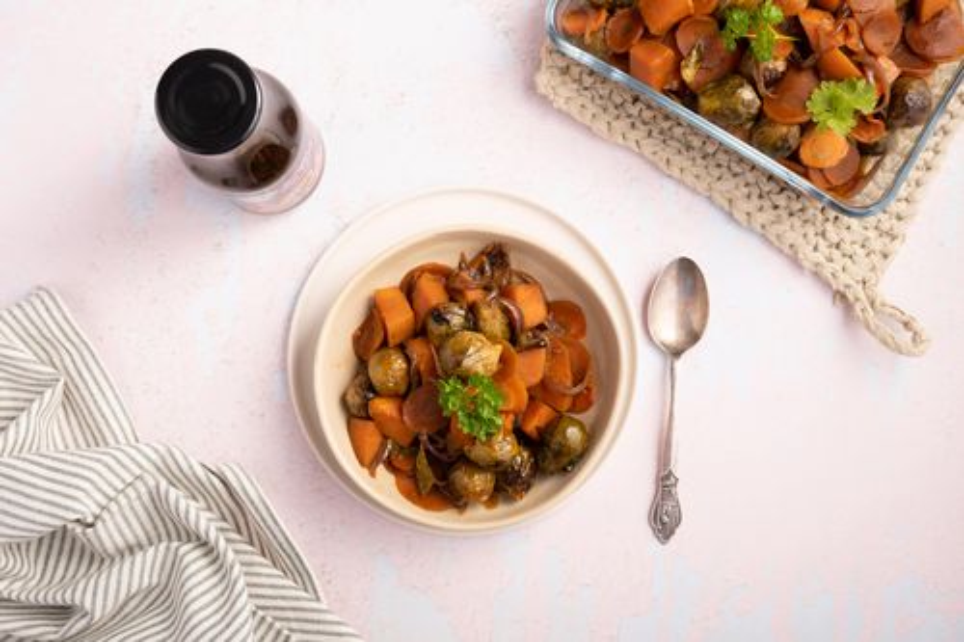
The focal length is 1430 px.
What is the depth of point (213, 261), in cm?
90.3
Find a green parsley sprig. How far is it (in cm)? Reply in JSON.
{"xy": [841, 103], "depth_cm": 84.9}
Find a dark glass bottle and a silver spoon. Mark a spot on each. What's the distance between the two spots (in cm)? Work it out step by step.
Dark glass bottle: at (240, 130), depth ≈ 77.7 cm
Silver spoon: at (673, 340), depth ≈ 91.0 cm
Gap in the image plane ≈ 28.0 cm
Depth gap = 91.0 - 77.7 = 13.3 cm
Distance = √(gap in the image plane² + depth gap²) = √(28.0² + 13.3²) = 31.0 cm
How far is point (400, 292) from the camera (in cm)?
86.1
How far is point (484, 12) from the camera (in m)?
0.918
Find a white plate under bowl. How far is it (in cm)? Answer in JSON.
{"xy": [442, 243], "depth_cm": 86.1}
